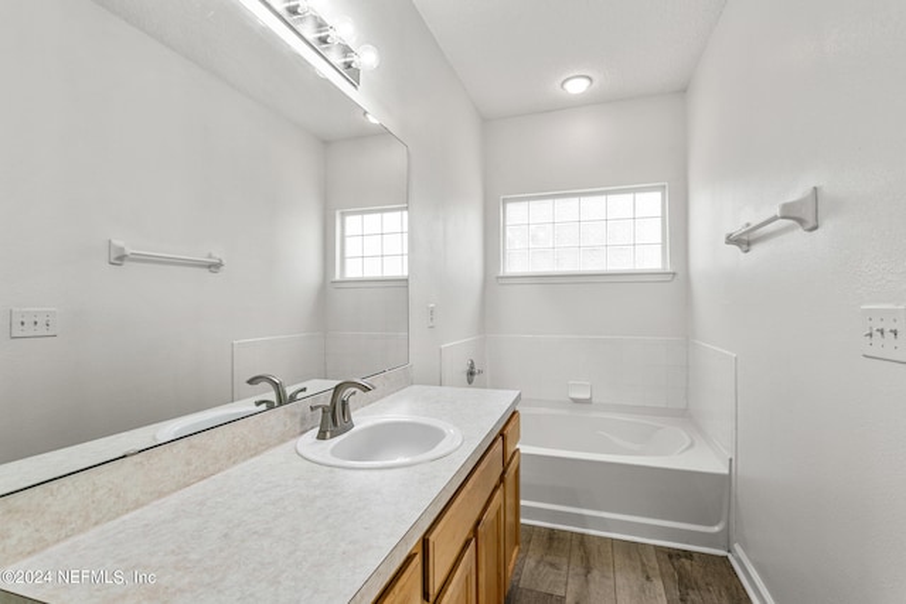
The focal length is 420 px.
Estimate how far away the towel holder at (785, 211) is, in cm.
129.3
